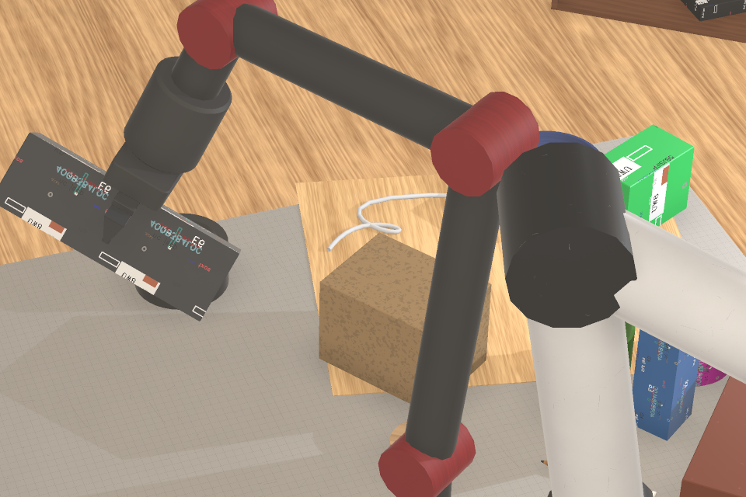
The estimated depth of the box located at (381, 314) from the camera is 2.22 metres.
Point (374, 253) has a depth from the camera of 2.29 metres.
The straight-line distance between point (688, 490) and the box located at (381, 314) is 0.33 metres.
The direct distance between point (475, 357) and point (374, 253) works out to 0.14 metres.
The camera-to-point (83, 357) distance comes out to 2.31 metres.
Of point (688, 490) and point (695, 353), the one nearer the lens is point (695, 353).
